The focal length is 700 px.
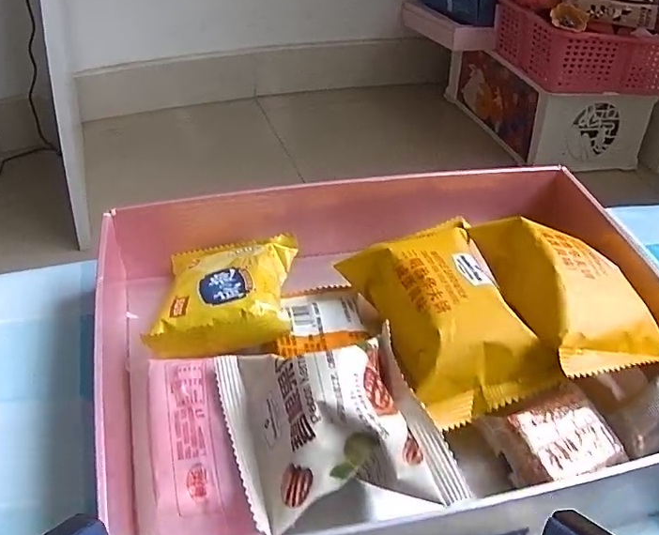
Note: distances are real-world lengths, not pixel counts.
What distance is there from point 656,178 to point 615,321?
3.257ft

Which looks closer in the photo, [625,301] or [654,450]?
[654,450]

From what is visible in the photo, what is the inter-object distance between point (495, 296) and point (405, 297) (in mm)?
38

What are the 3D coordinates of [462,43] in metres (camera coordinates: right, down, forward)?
(0.221, -0.381, 1.129)

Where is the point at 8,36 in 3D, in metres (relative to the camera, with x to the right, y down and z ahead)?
(-0.517, -0.391, 1.019)

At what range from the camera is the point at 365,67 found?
1.32m

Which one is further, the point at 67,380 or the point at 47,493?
the point at 67,380

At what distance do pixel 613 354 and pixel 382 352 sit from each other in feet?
0.32

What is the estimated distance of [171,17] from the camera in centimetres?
115.6

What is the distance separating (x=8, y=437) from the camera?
27.2 centimetres

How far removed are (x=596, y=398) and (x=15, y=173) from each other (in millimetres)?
1012

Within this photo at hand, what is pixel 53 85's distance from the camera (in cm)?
76.1

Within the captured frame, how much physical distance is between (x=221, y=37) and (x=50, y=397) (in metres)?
1.04

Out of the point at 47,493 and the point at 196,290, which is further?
the point at 196,290

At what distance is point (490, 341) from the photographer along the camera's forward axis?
0.27 meters

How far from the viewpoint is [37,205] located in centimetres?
98.1

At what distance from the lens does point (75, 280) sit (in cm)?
35.8

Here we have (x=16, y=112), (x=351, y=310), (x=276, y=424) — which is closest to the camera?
(x=276, y=424)

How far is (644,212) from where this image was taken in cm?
44.5

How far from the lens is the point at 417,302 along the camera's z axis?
28.9cm

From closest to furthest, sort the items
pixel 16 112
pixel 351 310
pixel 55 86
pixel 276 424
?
pixel 276 424
pixel 351 310
pixel 55 86
pixel 16 112

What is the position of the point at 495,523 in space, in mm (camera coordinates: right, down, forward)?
(55, 83, 216)

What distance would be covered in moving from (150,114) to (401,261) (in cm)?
102.1
